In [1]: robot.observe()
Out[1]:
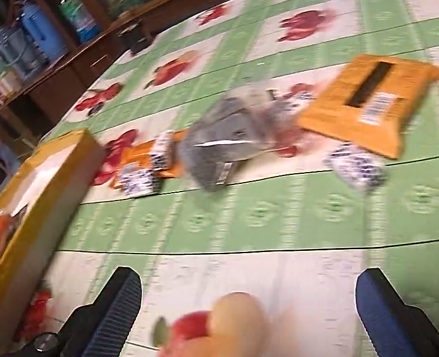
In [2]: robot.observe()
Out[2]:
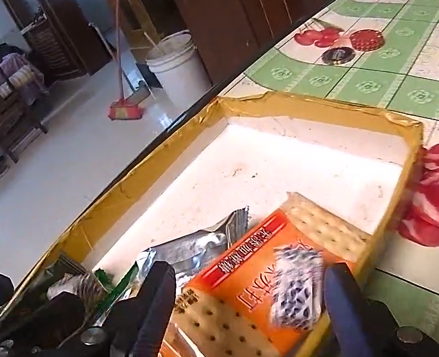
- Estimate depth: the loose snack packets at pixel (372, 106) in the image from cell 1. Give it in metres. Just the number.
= 0.207
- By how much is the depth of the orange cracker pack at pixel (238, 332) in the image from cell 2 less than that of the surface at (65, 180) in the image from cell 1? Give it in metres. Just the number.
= 0.204
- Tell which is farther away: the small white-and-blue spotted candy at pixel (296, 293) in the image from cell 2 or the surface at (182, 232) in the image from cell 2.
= surface at (182, 232) in the image from cell 2
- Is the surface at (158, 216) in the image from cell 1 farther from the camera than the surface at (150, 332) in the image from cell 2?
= yes
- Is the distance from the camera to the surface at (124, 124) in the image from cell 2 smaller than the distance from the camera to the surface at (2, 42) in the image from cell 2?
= yes
